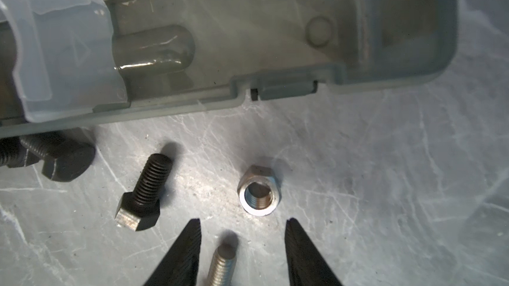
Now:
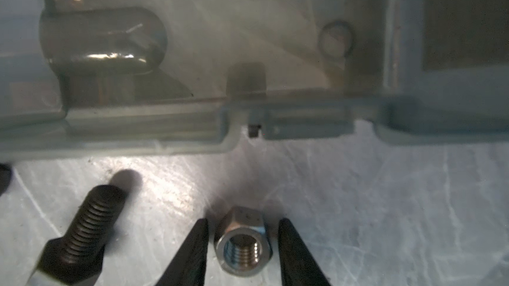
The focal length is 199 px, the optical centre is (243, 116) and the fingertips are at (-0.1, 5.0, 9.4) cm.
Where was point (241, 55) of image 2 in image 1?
[248, 50]
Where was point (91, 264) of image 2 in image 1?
[153, 207]
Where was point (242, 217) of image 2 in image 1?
[256, 171]
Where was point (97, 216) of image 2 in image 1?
[156, 172]
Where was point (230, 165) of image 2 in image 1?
[245, 134]
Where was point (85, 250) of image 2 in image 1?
[149, 196]
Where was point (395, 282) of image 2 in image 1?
[388, 223]
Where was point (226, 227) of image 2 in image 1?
[245, 179]
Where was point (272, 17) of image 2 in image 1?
[269, 20]
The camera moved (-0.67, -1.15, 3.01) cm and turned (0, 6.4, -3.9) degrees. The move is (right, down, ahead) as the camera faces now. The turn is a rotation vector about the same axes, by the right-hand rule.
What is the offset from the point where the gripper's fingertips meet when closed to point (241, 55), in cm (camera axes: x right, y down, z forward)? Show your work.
In image 1: (248, 50)
Lens distortion: small
Without the rotation = (248, 50) rotated by (0, -6.4, 3.9) degrees = (230, 50)
Parallax in x = 230 - 241 = -11 px
Pixels from centre = 230 - 243 = -13 px
Depth = (focal length * move right - pixels from centre * move ahead) / parallax = (199 * (-0.67) - (-13) * 3.01) / (-11) = (-133.33 - (-39.13)) / (-11) = -94.2 / (-11) = 8.6 cm
Right of the camera: about -0.1 cm
Down from the camera: about -2.4 cm
Offset = (right, down, depth) - fingertips = (-0.1, -2.4, 8.6) - (-0.1, 5.0, 9.4) = (0.0, -7.4, -0.8) cm
Would closing now pinch that exact spot? no
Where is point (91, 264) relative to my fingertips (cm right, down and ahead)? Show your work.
In image 1: (153, 207)
Lens distortion: small
Without the rotation = (153, 207) rotated by (0, -6.4, 3.9) degrees = (118, 205)
Parallax in y = 205 - 264 = -59 px
Pixels from centre = 205 - 116 = 89 px
Depth = (focal length * move down - pixels from centre * move ahead) / parallax = (199 * (-1.15) - 89 * 3.01) / (-59) = (-228.85 - 267.89) / (-59) = -496.74 / (-59) = 8.4 cm
Right of the camera: about -6.4 cm
Down from the camera: about 5.9 cm
Offset = (right, down, depth) - fingertips = (-6.4, 5.9, 8.4) - (-0.1, 5.0, 9.4) = (-6.3, 0.9, -1.0) cm
Would closing now pinch that exact spot? no
